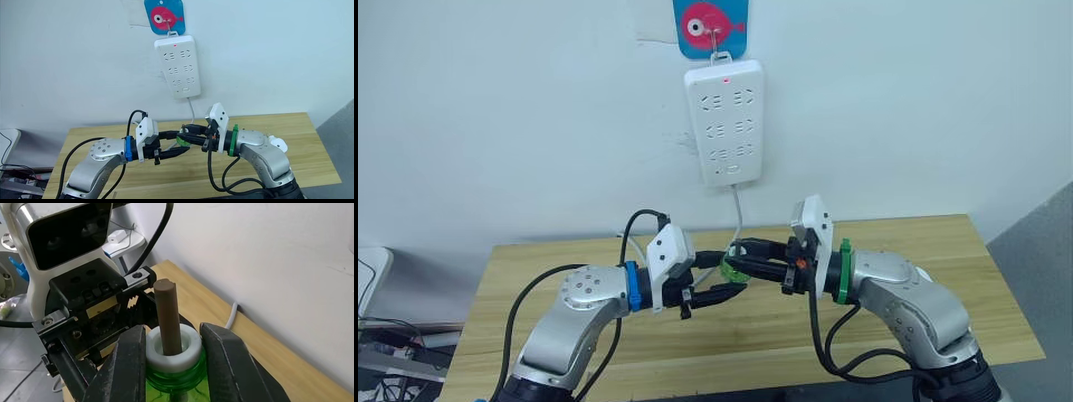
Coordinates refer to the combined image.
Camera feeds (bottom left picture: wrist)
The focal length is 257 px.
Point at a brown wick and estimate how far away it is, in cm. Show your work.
Position in the image: (167, 316)
Edges: (163, 278), (171, 355)
Size in the image = √((171 − 163)² + (355 − 278)²) = 77 px
Physical size ≈ 2.7 cm
Distance from the camera = focal length × physical size ÷ size in the image = 257 × 2.7 ÷ 77 = 9.0 cm
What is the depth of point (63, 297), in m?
0.140
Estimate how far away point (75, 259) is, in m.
0.149
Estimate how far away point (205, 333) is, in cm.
9.6
